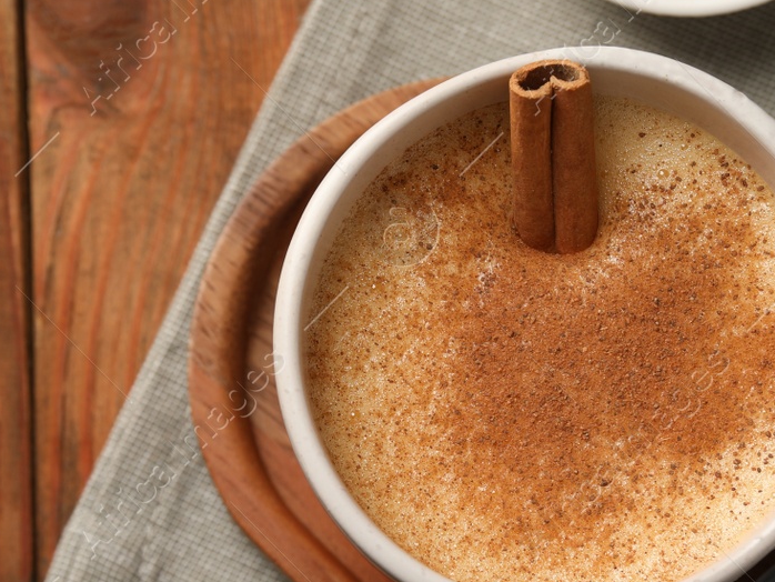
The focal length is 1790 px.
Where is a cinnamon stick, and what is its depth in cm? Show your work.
Pixel: (553, 156)
Opposite edges: (549, 61), (561, 253)
Apparent span = √((561 − 549)² + (253 − 61)²) = 192 px
Physical span ≈ 3.1 cm
Distance from the camera = focal length × physical span ÷ apparent span = 1790 × 3.1 ÷ 192 = 28.9 cm
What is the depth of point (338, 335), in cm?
30.2
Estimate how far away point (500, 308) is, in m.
0.299
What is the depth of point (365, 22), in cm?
36.9
